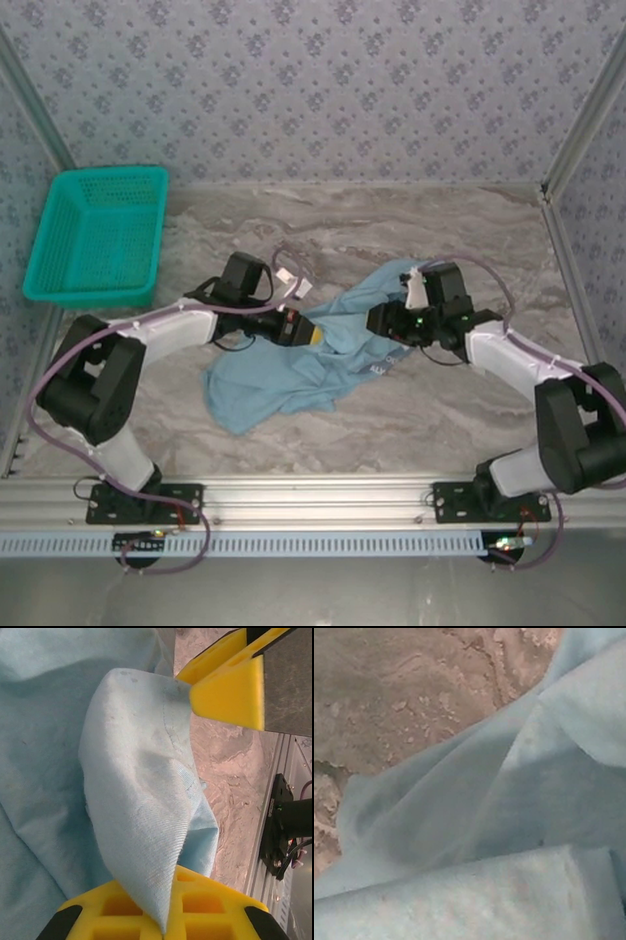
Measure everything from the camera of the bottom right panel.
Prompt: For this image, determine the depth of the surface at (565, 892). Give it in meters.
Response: 0.109

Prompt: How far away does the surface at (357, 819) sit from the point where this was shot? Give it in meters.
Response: 0.308

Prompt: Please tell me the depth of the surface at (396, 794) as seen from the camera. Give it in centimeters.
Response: 28.0

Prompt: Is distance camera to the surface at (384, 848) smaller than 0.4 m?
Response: yep

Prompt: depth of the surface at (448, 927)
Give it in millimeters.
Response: 121

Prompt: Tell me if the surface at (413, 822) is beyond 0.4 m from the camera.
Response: nope

